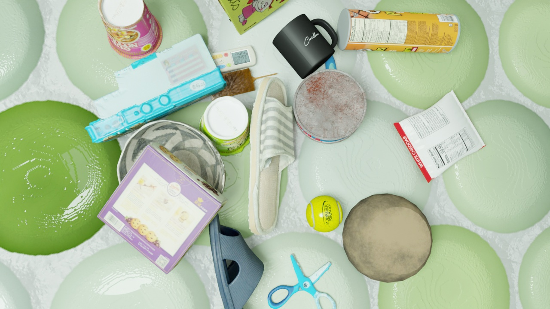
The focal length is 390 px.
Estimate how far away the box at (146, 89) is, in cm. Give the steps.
Edges: (85, 129), (219, 68)
Physical size ≈ 25.1 cm
Apparent size = √((219 - 85)² + (129 - 68)²) = 147 px
Distance = focal length × physical size / apparent size = 390 × 25.1 / 147 = 66.6 cm
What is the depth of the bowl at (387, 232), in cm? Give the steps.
Edges: (342, 239), (432, 239)
Physical size ≈ 16.2 cm
Apparent size = 432 - 342 = 90 px
Distance = focal length × physical size / apparent size = 390 × 16.2 / 90 = 70.2 cm
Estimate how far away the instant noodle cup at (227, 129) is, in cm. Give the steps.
Edges: (224, 96), (224, 154)
Physical size ≈ 10.0 cm
Apparent size = 154 - 96 = 58 px
Distance = focal length × physical size / apparent size = 390 × 10.0 / 58 = 67.2 cm
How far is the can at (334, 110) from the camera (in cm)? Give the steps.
Edges: (293, 106), (366, 106)
Physical size ≈ 13.4 cm
Apparent size = 366 - 293 = 73 px
Distance = focal length × physical size / apparent size = 390 × 13.4 / 73 = 71.6 cm
